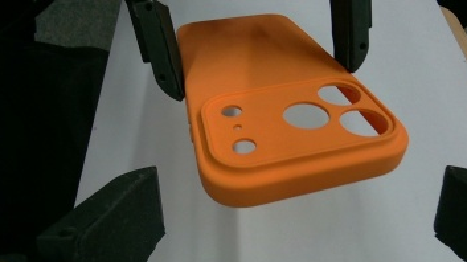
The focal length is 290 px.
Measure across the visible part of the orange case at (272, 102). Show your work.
Physical size ≈ 7.2 cm
Endpoints: (189, 122), (360, 83)
Size in the image = √((360 − 189)² + (122 − 83)²) = 175 px
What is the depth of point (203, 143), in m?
0.097
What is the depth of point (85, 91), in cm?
30.3
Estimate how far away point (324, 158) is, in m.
0.093
